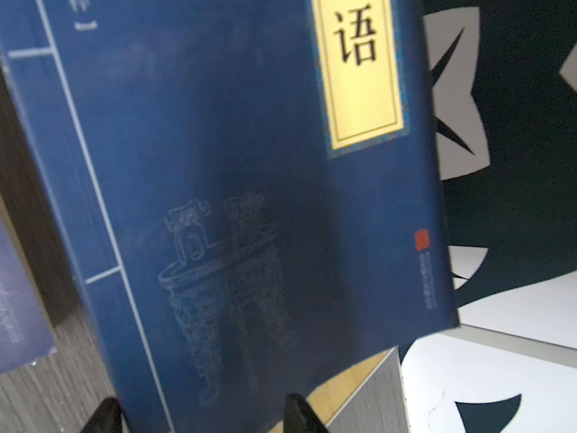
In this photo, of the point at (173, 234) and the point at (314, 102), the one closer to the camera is the point at (173, 234).
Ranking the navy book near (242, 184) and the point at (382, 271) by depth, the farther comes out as the point at (382, 271).
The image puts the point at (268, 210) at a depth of 0.105 meters.
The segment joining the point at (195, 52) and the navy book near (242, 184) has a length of 0.037 meters.
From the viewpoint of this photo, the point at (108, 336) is 0.074 meters away.
